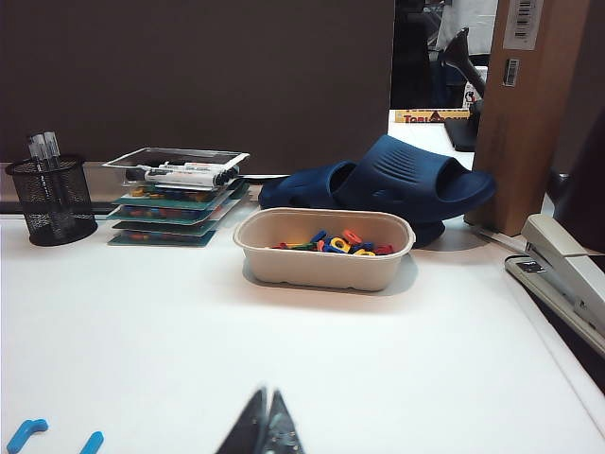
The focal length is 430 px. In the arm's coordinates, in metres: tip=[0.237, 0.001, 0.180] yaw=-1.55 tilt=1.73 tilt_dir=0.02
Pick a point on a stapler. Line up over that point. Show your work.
Stapler: at (562, 269)
Going straight down, the gripper lands: below the image
Offset right in the image ≈ 0.232 m
Offset up in the image ≈ 0.280 m
Image right, in the arm's axes = (cos(yaw), sin(yaw)) = (cos(-1.55), sin(-1.55)) = (0.021, -1.000)
Image up, in the arm's axes = (-sin(yaw), cos(yaw)) = (1.000, 0.021)
Move = offset right × image right + offset up × image up = 0.232 × (0.021, -1.000) + 0.280 × (1.000, 0.021) = (0.285, -0.226) m
New position = tip + move = (0.237, 0.001) + (0.285, -0.226) = (0.522, -0.225) m
Length of the move = √(0.285² + (-0.226)²) = 0.364 m
Already lined up (within 0.02 m)? 0.364 ≥ 0.02, so no
